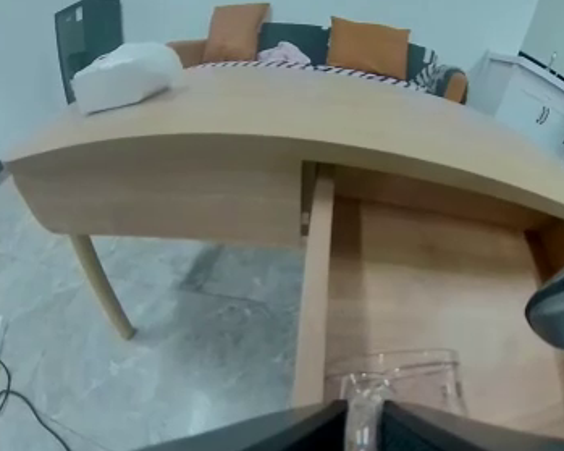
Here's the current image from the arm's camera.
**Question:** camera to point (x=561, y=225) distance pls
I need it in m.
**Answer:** 0.202

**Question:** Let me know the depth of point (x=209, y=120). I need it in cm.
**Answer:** 20.7

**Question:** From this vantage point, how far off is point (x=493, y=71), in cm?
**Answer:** 120.8

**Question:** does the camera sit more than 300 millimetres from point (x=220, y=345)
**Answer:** Yes.

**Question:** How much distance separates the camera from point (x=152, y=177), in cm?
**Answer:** 24.5

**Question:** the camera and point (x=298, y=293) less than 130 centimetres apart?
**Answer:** Yes.

